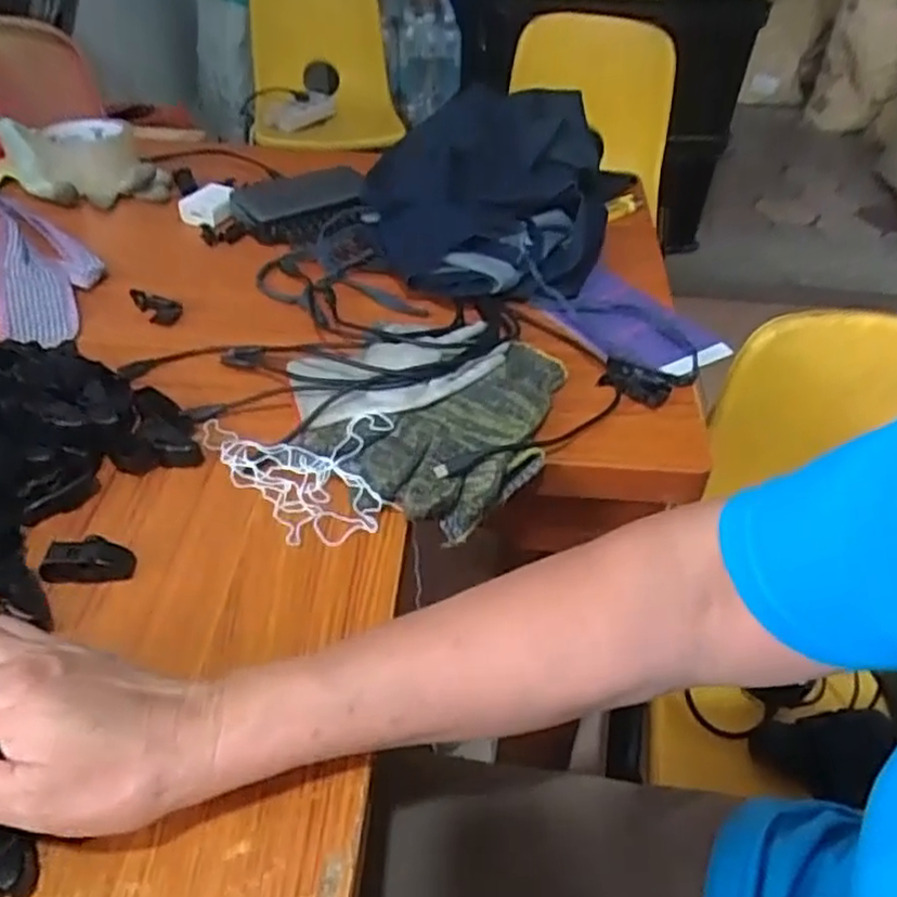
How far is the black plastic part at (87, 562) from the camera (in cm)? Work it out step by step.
Edge pixels: (39, 564), (137, 564)
Physical span ≈ 5.3 cm
Span in the image = 137 - 39 = 98 px
Focal length ≈ 780 px
Distance = focal length · physical span / span in the image = 780 · 5.3 / 98 = 42.2 cm
